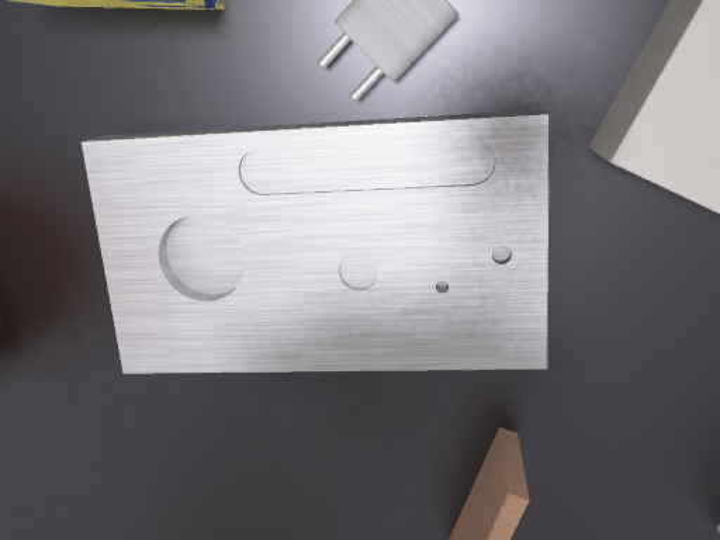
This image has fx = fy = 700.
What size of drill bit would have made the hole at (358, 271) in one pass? approx. 17 mm
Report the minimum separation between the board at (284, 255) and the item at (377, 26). approx. 9 mm
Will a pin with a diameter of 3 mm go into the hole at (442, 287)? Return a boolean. true
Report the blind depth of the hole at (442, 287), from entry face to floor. approx. 10 mm
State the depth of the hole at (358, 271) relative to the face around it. approx. 3 mm
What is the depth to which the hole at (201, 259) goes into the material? approx. 10 mm
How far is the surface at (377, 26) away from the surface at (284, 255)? approx. 104 mm
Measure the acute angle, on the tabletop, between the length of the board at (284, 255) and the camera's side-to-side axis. approx. 4°
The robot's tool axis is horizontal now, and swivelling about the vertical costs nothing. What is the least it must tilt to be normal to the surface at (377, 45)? approx. 90°
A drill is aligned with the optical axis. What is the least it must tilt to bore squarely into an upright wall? approx. 71°
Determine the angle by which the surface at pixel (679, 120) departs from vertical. approx. 90°
